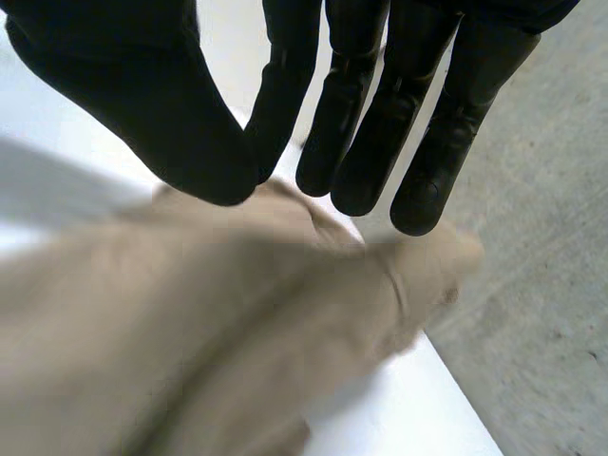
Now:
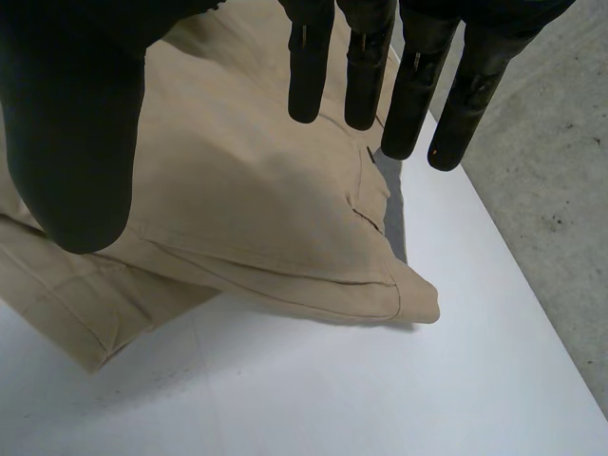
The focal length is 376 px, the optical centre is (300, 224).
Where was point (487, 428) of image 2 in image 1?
out of view
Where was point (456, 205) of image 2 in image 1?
[450, 432]
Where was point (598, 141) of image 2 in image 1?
[594, 355]
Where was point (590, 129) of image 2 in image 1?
[581, 341]
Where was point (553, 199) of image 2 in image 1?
[563, 424]
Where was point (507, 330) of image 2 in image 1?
out of view
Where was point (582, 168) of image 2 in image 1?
[586, 387]
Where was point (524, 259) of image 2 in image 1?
out of view
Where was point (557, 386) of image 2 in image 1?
out of view
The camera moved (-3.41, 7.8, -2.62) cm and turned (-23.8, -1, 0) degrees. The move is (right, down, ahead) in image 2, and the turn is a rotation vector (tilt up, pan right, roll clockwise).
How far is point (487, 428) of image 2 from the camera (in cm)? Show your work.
Match in image 1: out of view, so can't triangulate
Depth by eye ≈ 29.9 cm
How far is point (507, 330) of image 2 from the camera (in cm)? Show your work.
Match in image 1: out of view, so can't triangulate
Depth by eye ≈ 43.5 cm
